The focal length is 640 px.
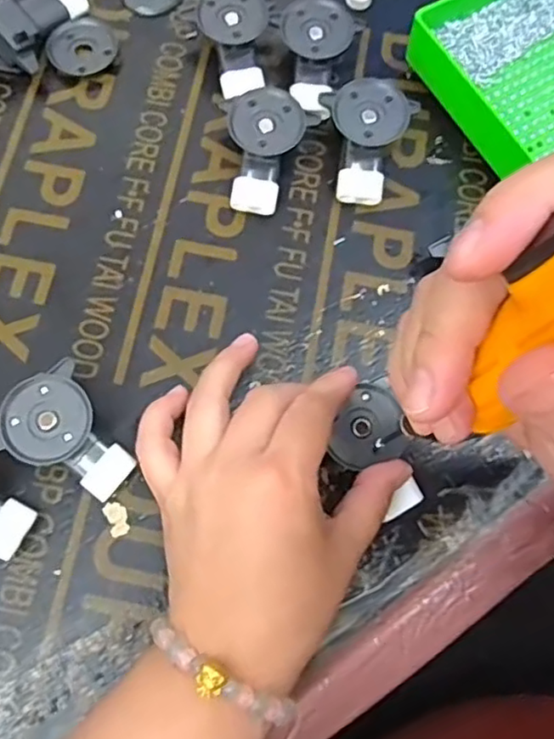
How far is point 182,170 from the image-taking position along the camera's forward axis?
14.89 inches

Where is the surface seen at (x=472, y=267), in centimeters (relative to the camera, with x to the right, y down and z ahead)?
(4.7, -2.5, 15.7)

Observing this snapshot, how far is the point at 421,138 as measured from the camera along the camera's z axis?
0.394m

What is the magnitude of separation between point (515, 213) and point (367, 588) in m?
0.217

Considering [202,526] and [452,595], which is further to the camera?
[452,595]

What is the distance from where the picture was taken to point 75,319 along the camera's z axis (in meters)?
0.346

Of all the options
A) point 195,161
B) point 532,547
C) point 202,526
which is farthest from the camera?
point 195,161

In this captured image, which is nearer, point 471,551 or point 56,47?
point 471,551

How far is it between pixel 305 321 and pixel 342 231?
61 millimetres

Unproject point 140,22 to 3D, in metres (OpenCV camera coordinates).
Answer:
(-0.088, -0.224, 0.407)

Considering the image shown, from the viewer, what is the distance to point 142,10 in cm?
41.1

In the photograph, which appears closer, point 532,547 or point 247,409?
point 247,409

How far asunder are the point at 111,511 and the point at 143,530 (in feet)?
0.060

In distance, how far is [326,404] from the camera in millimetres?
282

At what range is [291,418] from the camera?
27.3 centimetres

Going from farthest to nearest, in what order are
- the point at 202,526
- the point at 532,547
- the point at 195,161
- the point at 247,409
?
1. the point at 195,161
2. the point at 532,547
3. the point at 247,409
4. the point at 202,526

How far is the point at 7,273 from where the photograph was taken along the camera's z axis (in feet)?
1.152

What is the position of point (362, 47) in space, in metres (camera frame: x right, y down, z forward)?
(0.055, -0.208, 0.414)

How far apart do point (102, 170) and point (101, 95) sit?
5.3cm

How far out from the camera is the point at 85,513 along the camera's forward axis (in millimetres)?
316

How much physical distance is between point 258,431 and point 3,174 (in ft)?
0.756

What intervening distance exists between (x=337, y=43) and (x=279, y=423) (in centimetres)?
24.8

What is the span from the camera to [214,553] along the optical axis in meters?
0.252
